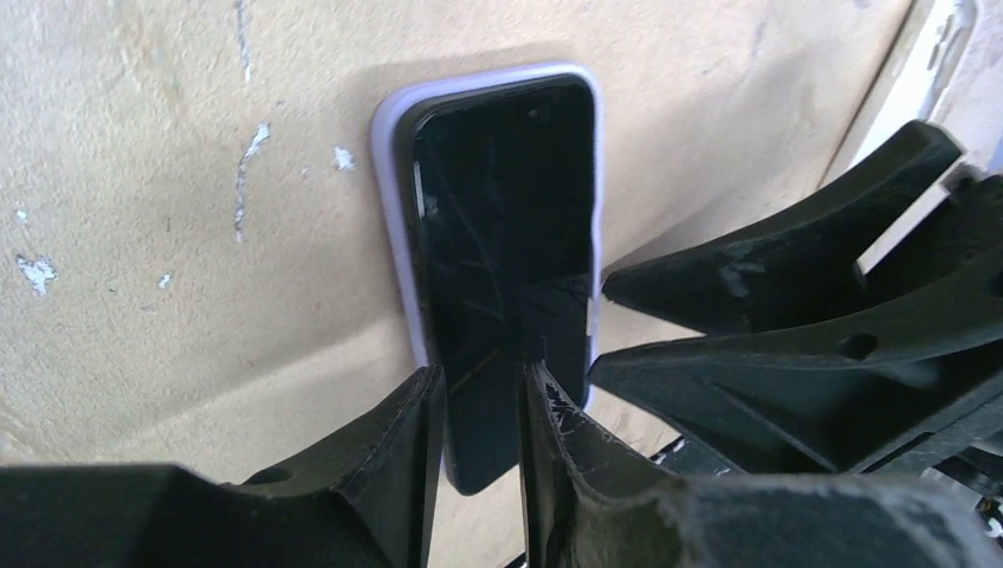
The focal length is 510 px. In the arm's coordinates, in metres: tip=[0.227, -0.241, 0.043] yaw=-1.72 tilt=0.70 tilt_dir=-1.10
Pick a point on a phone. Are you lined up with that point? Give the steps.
Phone: at (485, 139)
Going straight down, the gripper lands at: (445, 341)
Offset right in the picture ≈ 0.015 m
Offset up in the picture ≈ 0.063 m
Picture right, in the arm's axes = (cos(yaw), sin(yaw)) = (cos(-1.72), sin(-1.72)) = (-0.149, -0.989)
Picture up, in the arm's axes = (-sin(yaw), cos(yaw)) = (0.989, -0.149)
Move = offset right × picture right + offset up × picture up = 0.015 × (-0.149, -0.989) + 0.063 × (0.989, -0.149) = (0.060, -0.024) m
New position = tip + move = (0.227, -0.241) + (0.060, -0.024) = (0.287, -0.265) m
Length of the move = √(0.060² + (-0.024)²) = 0.065 m
Lined up (within 0.02 m)? 0.065 ≥ 0.02, so no
